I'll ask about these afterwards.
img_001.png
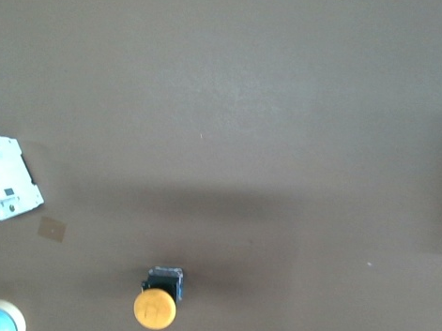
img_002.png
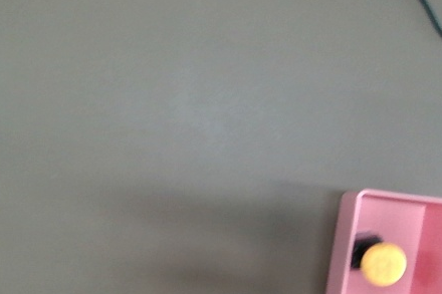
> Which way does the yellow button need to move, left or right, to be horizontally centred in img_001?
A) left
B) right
B) right
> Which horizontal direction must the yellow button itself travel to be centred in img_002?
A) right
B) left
B) left
